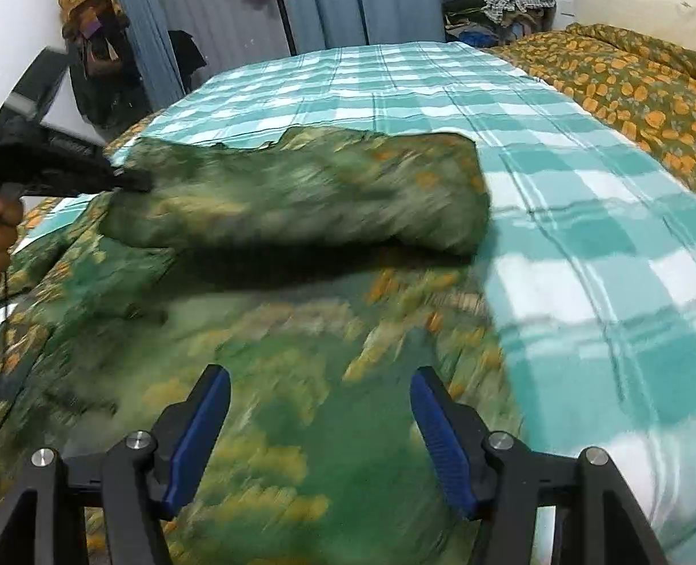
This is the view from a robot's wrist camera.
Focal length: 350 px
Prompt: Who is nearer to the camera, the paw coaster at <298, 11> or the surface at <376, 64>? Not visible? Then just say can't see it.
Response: can't see it

Prompt: What's the depth to the jacket at <301, 384>? Answer in inches. Not visible? Then just say can't see it.
Response: 7.4 inches

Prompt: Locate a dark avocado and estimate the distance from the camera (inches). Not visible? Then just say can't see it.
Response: can't see it

